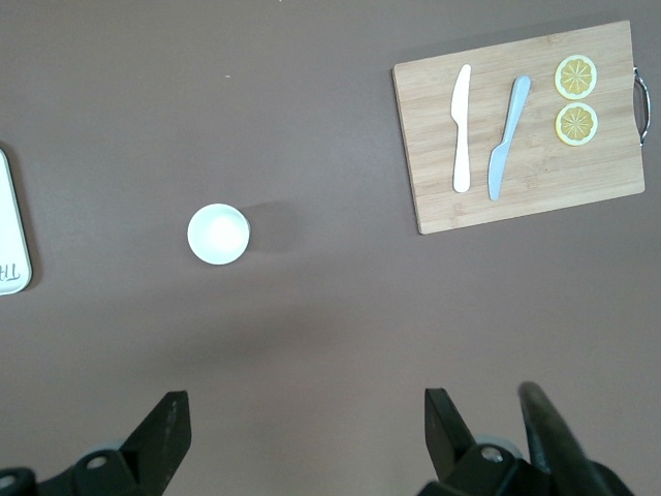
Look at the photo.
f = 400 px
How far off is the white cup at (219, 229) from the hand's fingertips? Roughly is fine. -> ~0.40 meters
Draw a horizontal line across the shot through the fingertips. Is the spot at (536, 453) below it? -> yes
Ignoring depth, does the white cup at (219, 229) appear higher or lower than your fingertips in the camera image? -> higher
